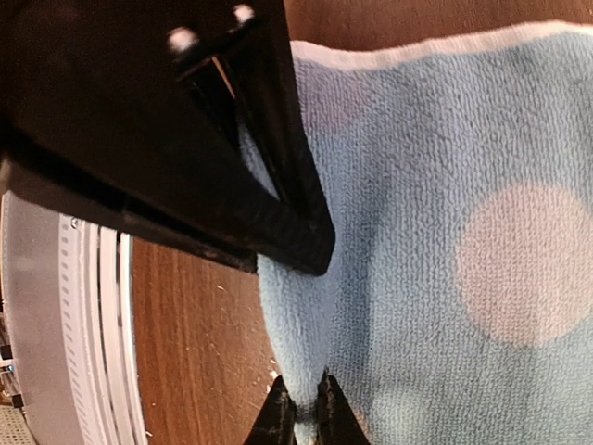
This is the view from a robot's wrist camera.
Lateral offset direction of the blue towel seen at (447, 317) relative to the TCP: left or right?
Hmm, right.
